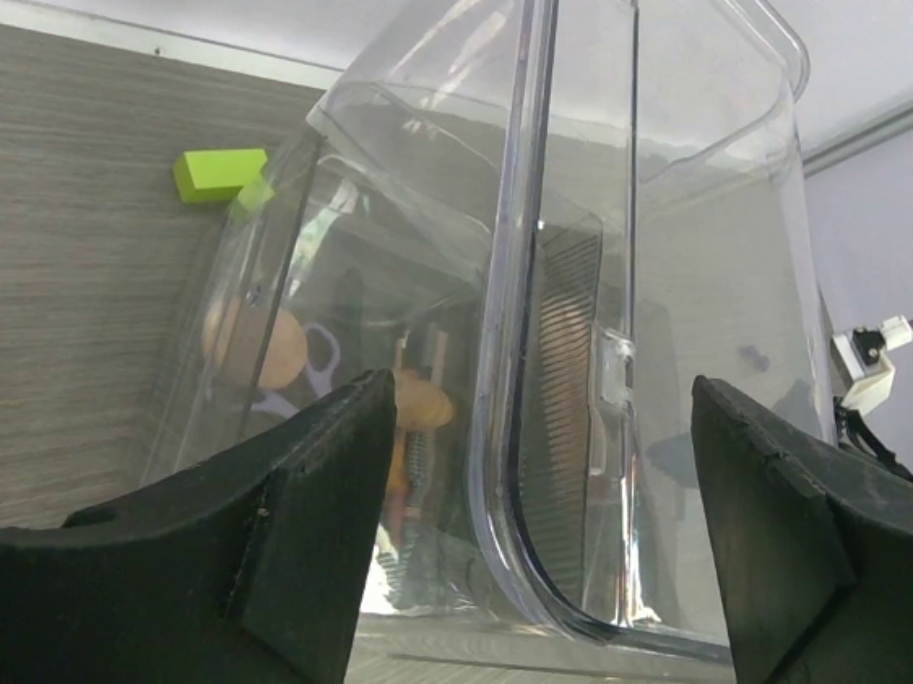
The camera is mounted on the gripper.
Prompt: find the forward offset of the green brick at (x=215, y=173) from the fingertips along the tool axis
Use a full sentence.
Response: The approach depth from the fingertips to the green brick at (x=215, y=173) is about 9.7 in.

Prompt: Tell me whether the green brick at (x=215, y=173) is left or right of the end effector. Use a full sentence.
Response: To bring the tool in line with the green brick at (x=215, y=173), nudge it left.

